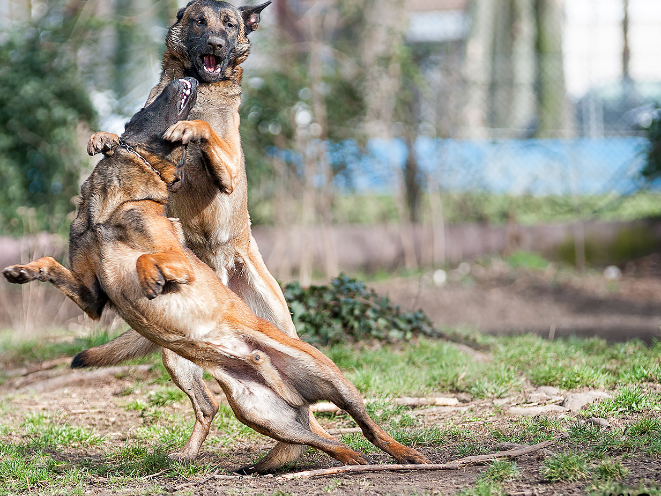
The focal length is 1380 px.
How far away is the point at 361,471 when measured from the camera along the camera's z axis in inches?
266

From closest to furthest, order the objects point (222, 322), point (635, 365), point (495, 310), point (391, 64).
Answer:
point (222, 322) → point (635, 365) → point (495, 310) → point (391, 64)

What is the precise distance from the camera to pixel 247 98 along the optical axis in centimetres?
1920

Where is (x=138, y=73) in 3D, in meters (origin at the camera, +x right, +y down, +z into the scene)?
(-2.76, -2.51, 19.87)

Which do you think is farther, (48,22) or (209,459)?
(48,22)

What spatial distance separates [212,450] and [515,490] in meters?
2.70

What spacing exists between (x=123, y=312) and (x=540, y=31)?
66.3ft

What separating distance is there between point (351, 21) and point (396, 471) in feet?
52.3

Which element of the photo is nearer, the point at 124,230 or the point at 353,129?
the point at 124,230

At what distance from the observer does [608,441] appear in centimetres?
692

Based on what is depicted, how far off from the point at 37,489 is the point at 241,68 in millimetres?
3211

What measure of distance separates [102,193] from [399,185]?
13778mm

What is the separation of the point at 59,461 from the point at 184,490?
154cm

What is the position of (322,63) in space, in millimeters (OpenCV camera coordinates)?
(-119, -2739, 20480)

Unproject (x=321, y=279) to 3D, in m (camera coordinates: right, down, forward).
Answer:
(-0.12, 0.43, 18.93)

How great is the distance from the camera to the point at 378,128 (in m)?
20.2

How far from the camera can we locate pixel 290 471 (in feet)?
23.6

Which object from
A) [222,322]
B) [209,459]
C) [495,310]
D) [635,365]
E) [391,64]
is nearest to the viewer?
[222,322]

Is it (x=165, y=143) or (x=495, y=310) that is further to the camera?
(x=495, y=310)

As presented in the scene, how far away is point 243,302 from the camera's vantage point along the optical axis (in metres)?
6.86

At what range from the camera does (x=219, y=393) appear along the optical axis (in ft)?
32.3

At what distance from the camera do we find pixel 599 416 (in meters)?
8.18

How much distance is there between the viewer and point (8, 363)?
1146cm
